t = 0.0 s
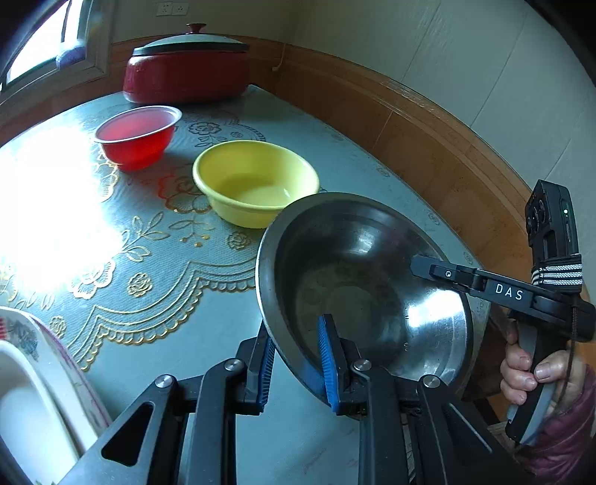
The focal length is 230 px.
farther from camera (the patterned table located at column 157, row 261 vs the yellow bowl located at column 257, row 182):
The yellow bowl
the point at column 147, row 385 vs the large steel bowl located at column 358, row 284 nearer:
The point at column 147, row 385
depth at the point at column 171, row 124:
19 centimeters
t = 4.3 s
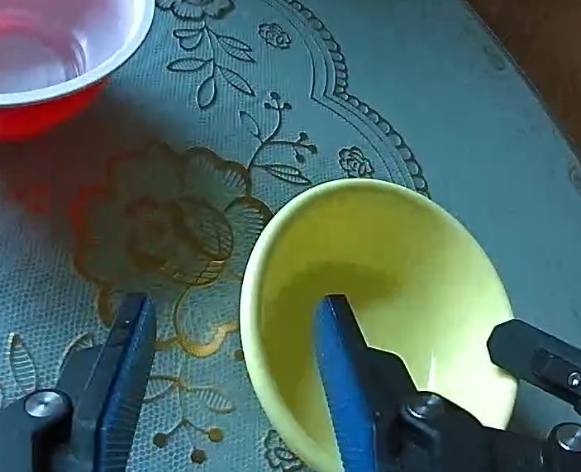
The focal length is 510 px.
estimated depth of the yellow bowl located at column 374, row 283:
21 centimeters
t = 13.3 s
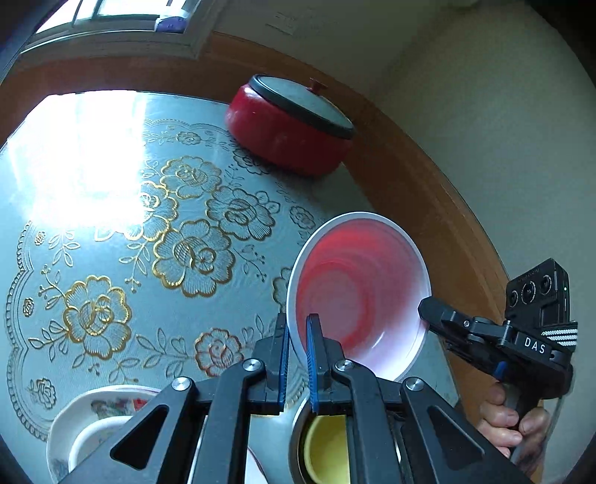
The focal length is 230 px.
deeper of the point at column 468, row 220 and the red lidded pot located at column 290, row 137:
The point at column 468, row 220
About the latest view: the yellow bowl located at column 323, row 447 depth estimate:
19 centimeters
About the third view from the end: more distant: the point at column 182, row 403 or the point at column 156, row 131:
The point at column 156, row 131
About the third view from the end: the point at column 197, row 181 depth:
17 centimeters
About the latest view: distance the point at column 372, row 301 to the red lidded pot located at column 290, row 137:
37 centimeters
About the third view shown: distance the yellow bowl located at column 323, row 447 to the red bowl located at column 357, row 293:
18 centimeters
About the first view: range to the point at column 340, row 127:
119 centimeters
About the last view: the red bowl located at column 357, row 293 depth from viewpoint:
18 centimeters
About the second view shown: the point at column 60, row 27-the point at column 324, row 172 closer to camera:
The point at column 60, row 27
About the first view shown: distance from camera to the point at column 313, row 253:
16 centimeters
